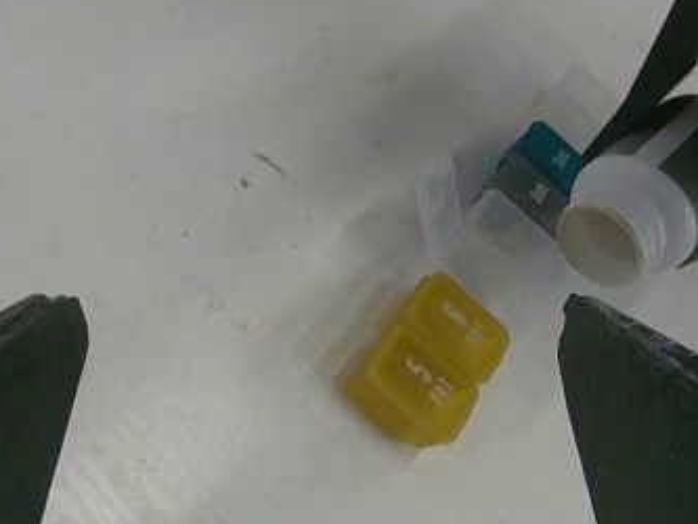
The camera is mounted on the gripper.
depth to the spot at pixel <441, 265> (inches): 13.9
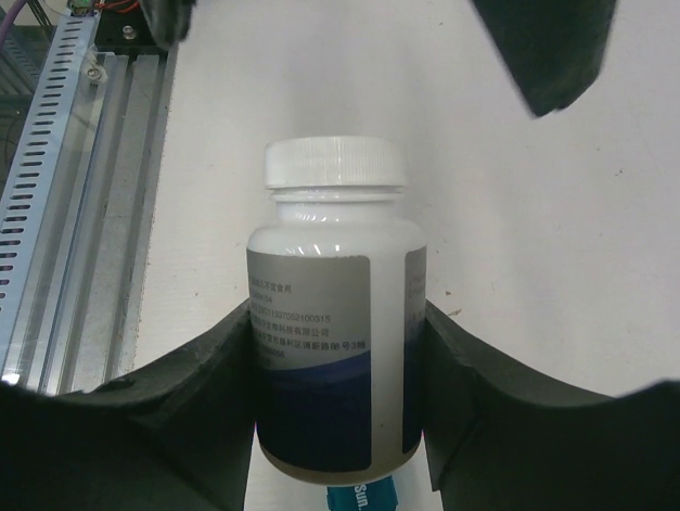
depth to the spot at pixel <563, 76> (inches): 3.8
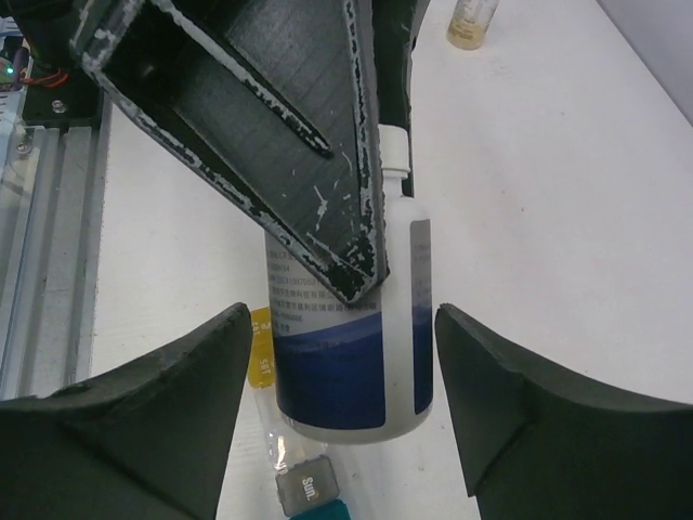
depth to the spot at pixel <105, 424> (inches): 2.4
